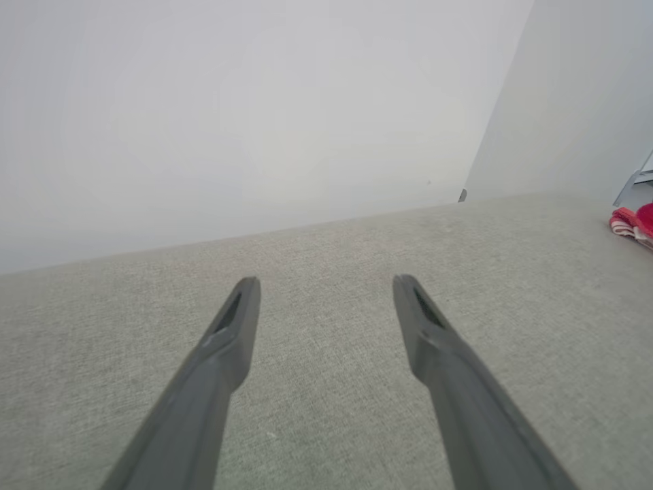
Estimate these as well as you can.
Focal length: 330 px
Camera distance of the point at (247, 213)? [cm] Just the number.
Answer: 43.8
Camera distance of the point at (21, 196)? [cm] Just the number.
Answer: 30.7
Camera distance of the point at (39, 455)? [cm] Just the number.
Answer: 12.5
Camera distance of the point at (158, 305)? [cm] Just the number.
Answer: 19.1
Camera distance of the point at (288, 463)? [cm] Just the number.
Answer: 13.3
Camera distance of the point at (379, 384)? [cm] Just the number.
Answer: 16.3
